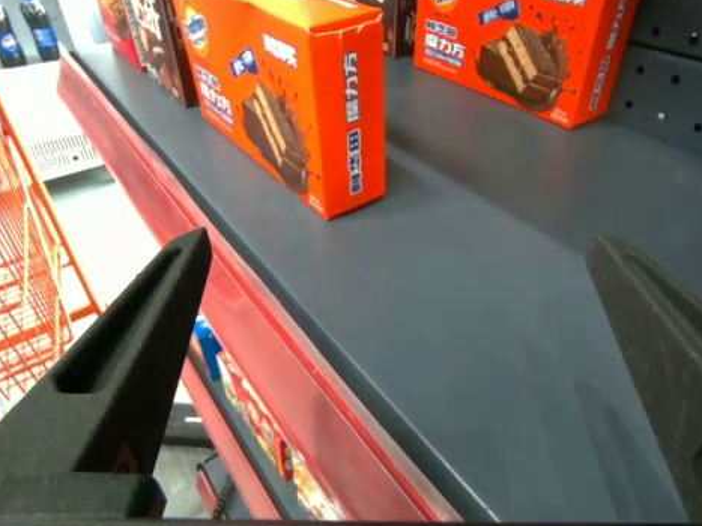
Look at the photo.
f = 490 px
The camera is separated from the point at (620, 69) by 356 millimetres.
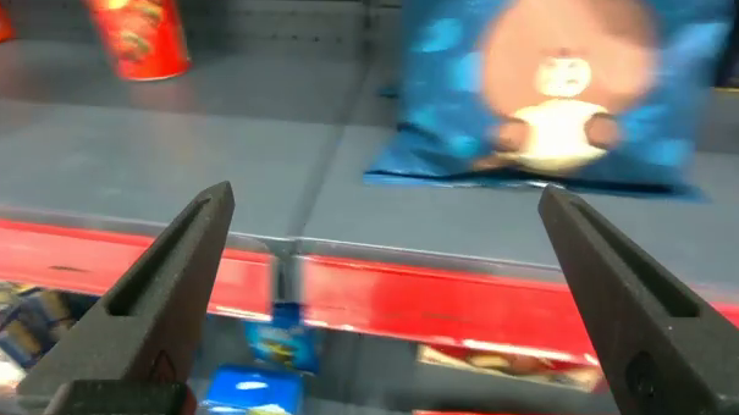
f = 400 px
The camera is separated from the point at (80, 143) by 312 millimetres.
